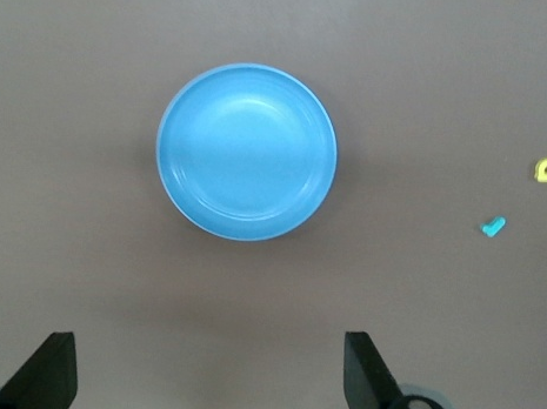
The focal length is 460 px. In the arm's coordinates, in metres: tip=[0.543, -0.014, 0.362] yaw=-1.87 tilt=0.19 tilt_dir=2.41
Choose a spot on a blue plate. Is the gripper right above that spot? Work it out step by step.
Blue plate: at (245, 153)
Going straight down, the gripper lands at: (255, 142)
Error right in the picture ~ -0.012 m
Error up in the picture ~ -0.012 m
Picture right, in the arm's axes = (cos(yaw), sin(yaw)) = (cos(-1.87), sin(-1.87)) = (-0.295, -0.956)
Picture up, in the arm's axes = (-sin(yaw), cos(yaw)) = (0.956, -0.295)
Move = error right * picture right + error up * picture up = -0.012 * (-0.295, -0.956) + (-0.012) * (0.956, -0.295) = (-0.008, 0.015) m
New position = tip + move = (0.543, -0.014) + (-0.008, 0.015) = (0.535, 0.001) m
Length of the move = sqrt((-0.008)**2 + 0.015**2) = 0.017 m
Lined up (within 0.02 m)? 0.017 < 0.02, so yes
